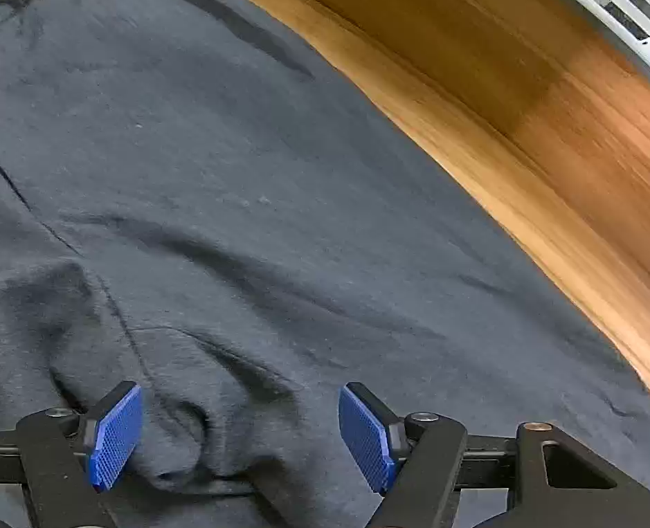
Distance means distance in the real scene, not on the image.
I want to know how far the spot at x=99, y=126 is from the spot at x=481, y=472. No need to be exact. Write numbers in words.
Twenty-four centimetres.
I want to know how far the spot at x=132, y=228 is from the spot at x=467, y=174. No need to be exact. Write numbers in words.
Twenty-six centimetres.
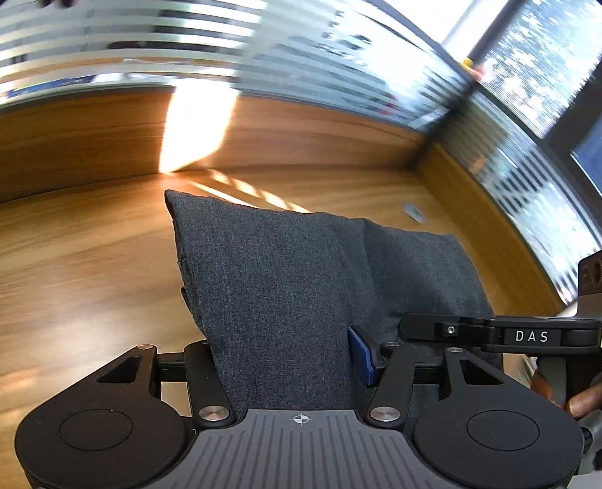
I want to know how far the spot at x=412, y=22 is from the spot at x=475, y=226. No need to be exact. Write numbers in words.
Fifty-two centimetres.
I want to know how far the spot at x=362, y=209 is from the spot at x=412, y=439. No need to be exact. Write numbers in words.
Fifty centimetres.
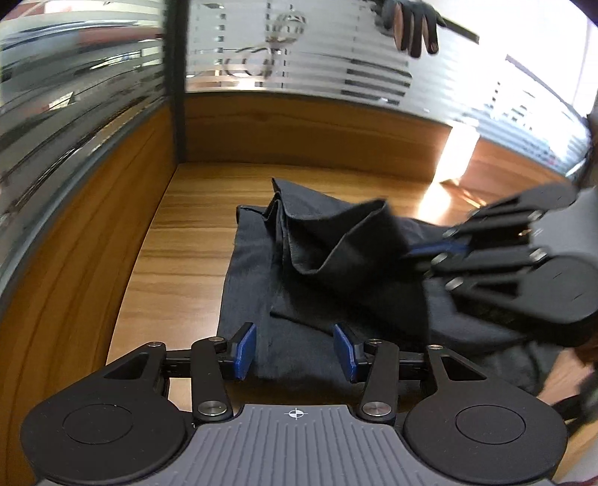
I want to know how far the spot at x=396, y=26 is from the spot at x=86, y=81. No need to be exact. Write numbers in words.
Forty-two centimetres.
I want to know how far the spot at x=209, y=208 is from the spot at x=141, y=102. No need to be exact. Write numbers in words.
Seventeen centimetres.
